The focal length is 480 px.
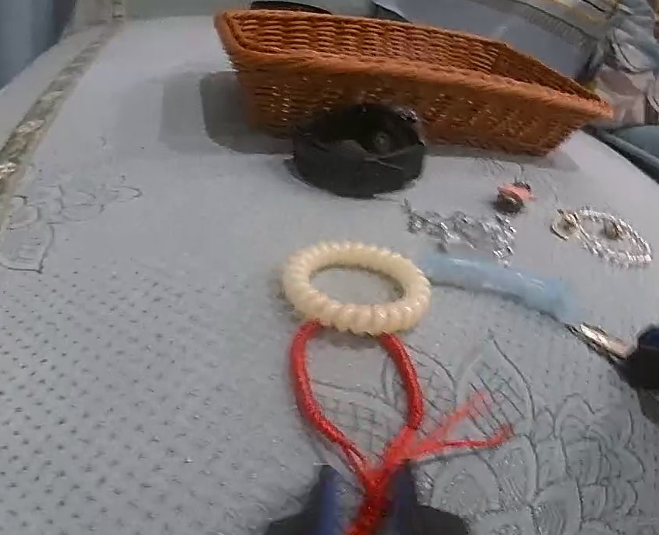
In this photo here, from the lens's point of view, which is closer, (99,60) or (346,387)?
(346,387)

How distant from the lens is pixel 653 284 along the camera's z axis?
23.1cm

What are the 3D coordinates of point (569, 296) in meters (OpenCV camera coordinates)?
(0.113, 0.010, 0.206)

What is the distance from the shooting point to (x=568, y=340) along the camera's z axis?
18.2 cm

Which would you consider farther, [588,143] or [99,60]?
[99,60]

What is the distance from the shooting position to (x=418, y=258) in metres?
0.211

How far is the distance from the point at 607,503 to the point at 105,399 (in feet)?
0.555

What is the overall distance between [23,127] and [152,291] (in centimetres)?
27.0

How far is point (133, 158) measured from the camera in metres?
0.267

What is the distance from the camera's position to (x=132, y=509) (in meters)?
0.109

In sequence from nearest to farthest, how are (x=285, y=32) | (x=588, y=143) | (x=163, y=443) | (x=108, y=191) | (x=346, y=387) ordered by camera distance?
(x=163, y=443)
(x=346, y=387)
(x=108, y=191)
(x=285, y=32)
(x=588, y=143)

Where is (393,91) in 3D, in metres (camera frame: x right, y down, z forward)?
(0.036, -0.108, 0.274)

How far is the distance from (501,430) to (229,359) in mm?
93

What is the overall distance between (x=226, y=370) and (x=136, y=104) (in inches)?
11.26

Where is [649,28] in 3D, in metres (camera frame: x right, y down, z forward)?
(0.372, -0.319, 0.434)

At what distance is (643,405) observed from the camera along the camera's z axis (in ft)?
0.520

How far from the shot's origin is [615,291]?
0.216 meters

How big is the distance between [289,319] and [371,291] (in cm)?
3.7

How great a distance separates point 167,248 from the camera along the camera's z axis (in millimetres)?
198

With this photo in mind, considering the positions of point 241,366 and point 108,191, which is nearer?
point 241,366

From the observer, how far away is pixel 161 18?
0.952 m

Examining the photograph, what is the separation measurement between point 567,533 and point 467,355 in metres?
0.074

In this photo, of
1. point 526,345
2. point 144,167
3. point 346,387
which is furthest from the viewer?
point 144,167
